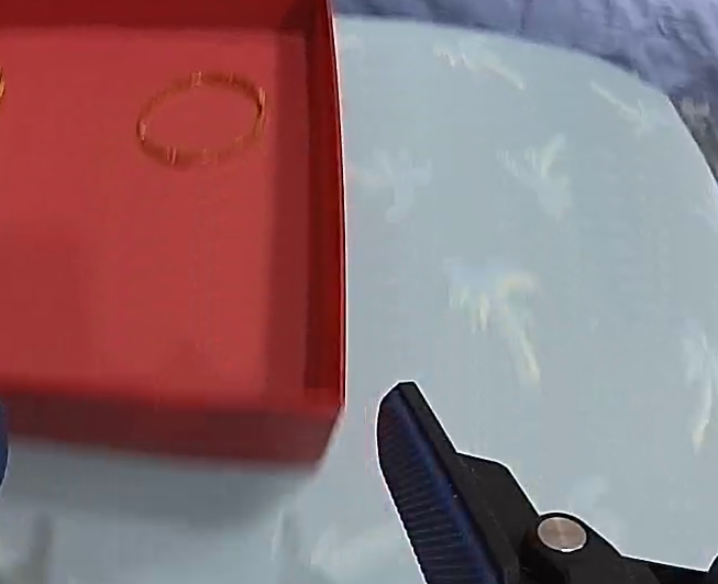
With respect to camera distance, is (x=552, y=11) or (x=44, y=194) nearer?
(x=44, y=194)

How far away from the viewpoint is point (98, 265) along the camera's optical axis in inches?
9.78

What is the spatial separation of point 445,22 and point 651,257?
19.7cm

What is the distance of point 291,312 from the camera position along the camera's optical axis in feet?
0.820

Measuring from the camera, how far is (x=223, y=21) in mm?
336

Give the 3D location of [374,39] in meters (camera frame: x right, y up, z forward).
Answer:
(0.012, 0.137, 0.358)

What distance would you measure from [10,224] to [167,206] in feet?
0.219

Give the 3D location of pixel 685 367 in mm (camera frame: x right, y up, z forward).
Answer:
(140, -34, 265)

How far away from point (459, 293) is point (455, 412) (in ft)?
0.168

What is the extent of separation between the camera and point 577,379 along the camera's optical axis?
0.832 ft

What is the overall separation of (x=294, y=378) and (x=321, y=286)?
33 mm

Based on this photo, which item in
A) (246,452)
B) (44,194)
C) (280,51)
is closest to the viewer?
(246,452)

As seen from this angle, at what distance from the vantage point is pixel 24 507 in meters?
0.191

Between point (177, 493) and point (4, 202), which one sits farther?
point (4, 202)

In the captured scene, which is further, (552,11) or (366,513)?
(552,11)

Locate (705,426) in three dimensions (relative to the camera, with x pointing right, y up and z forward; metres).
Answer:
(0.144, -0.056, 0.250)

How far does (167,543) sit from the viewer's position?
19.6 centimetres

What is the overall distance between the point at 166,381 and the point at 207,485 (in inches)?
1.59

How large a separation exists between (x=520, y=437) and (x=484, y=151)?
0.141 metres

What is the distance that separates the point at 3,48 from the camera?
313mm

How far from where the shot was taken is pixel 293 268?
0.261m

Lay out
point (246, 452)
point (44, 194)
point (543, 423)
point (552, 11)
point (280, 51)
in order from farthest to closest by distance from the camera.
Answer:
point (552, 11)
point (280, 51)
point (44, 194)
point (543, 423)
point (246, 452)

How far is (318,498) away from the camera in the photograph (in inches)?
8.39
